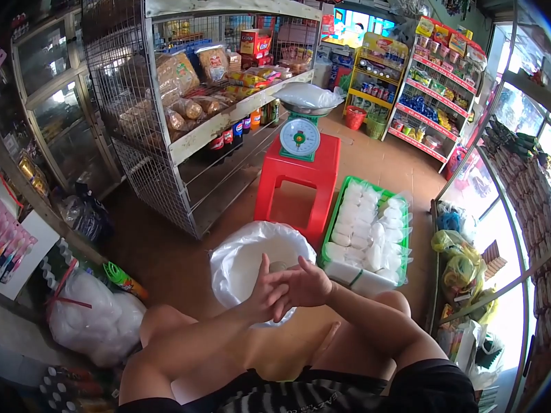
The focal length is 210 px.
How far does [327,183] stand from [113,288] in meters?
0.966

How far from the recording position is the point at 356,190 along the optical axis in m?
1.151

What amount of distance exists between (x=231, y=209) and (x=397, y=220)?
0.927m

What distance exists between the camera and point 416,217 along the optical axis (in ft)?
4.414

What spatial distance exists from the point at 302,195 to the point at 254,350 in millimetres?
855

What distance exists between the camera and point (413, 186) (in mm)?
1515

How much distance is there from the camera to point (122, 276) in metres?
0.615

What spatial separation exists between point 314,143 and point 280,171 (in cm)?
17.6

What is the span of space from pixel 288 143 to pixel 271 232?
1.080ft

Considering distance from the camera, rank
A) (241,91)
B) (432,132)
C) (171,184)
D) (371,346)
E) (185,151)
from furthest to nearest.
(432,132) > (241,91) > (171,184) > (185,151) > (371,346)

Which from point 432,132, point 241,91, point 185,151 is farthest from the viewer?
point 432,132

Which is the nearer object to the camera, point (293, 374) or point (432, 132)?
point (293, 374)

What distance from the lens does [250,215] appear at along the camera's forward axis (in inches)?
44.68

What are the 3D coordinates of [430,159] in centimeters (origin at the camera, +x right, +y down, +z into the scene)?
(172.6, -52.0, 185.5)

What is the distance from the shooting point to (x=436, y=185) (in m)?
1.600

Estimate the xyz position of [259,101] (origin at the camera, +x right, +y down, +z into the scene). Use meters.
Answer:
(-0.068, -0.459, 0.849)

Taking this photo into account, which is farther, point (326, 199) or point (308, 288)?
point (326, 199)

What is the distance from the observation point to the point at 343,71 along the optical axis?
242.7cm

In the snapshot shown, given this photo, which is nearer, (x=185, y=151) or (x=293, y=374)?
(x=185, y=151)

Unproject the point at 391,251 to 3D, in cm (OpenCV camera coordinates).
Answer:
(54.1, 20.7, 86.7)

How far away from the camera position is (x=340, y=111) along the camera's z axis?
2089 mm

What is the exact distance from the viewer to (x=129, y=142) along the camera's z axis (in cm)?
60.7

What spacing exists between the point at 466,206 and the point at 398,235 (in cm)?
90.1
